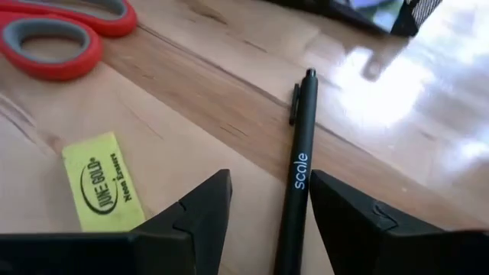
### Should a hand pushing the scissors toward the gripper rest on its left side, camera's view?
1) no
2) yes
2)

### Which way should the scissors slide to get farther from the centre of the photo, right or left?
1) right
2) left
2)

